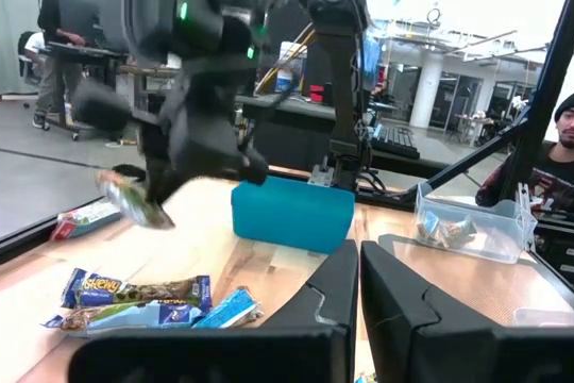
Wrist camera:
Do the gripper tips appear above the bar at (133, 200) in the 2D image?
no
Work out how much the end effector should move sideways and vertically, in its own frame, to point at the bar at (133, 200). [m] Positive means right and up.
[-0.217, -0.074]
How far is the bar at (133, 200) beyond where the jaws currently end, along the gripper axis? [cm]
24.3
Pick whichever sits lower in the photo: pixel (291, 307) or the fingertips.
pixel (291, 307)
